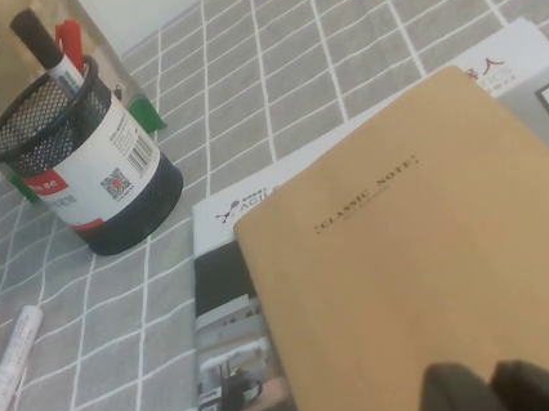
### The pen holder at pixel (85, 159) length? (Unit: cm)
12.0cm

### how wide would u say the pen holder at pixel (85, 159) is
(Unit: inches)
3.0in

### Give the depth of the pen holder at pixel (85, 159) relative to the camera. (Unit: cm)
47.1cm

